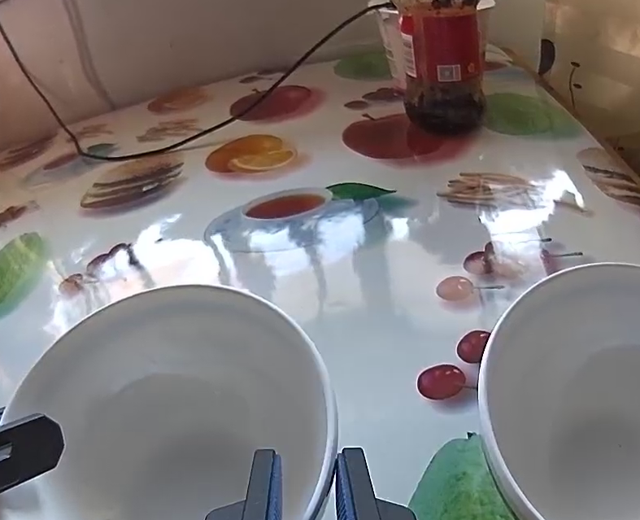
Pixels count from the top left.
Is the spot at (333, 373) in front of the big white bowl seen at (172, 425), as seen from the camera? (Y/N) N
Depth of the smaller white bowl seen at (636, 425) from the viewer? 15.0cm
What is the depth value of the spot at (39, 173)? 48.1cm
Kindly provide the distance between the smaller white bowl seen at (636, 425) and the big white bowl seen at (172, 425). 17.0cm
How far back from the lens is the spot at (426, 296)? 24.7cm
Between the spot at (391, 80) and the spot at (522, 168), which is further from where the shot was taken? The spot at (391, 80)
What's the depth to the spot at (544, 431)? 15.0cm
